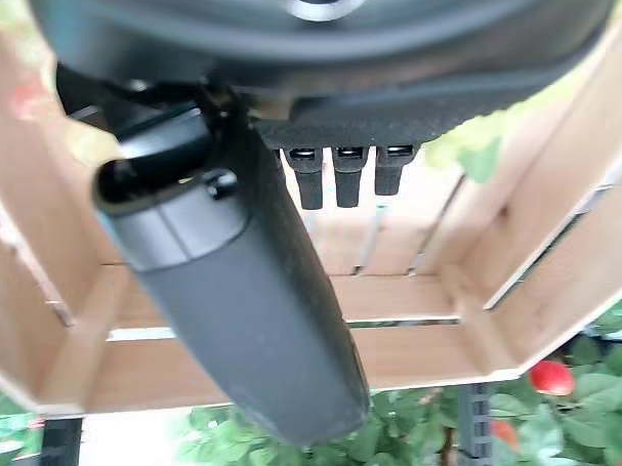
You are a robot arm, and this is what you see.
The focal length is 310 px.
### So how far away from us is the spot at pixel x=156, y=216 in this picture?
About 50 mm

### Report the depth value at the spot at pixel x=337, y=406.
About 92 mm

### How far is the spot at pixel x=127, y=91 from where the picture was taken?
About 52 mm

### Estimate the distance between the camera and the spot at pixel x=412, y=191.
About 311 mm

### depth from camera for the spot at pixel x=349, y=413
About 96 mm

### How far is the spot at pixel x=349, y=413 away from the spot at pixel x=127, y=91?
About 102 mm

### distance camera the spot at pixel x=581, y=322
About 271 mm

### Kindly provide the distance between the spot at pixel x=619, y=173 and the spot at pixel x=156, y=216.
About 315 mm

